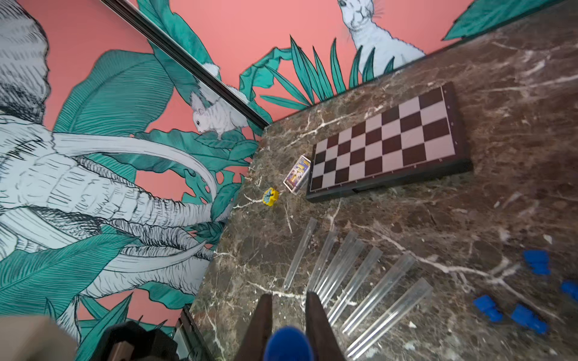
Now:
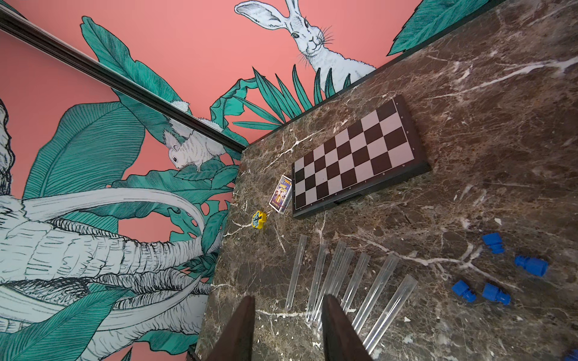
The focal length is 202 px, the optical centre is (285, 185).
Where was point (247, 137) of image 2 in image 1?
[272, 114]
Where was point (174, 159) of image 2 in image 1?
[197, 122]
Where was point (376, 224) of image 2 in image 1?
[395, 220]
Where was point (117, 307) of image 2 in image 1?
[124, 252]
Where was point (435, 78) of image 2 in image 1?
[498, 68]
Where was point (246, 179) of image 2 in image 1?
[264, 155]
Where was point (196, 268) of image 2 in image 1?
[202, 232]
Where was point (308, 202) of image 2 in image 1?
[324, 186]
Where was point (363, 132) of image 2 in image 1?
[399, 119]
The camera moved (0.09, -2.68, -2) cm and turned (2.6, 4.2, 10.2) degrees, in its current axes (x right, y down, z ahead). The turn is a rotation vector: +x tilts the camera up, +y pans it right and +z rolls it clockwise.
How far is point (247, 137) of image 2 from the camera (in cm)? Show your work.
In image 1: (272, 114)
Lens distortion: small
Corrected for the turn = (272, 114) rotated by (-2.6, -4.2, -10.2) degrees = (246, 128)
Shift in y = 128 - 137 = -9 px, too small to triangulate
Estimated depth ~ 86.0 cm
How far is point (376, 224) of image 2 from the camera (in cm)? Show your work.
In image 1: (395, 220)
Lens distortion: small
Corrected for the turn = (395, 220) rotated by (-2.6, -4.2, -10.2) degrees = (382, 210)
Shift in y = 210 - 224 = -14 px
Pixels from centre = 210 - 185 = 25 px
Depth = (focal length * move down - pixels from centre * move ahead) / shift = (202 * (-2.68) - 25 * (-2)) / (-14) = (-541.36 - (-50)) / (-14) = -491.36 / (-14) = 35.1 cm
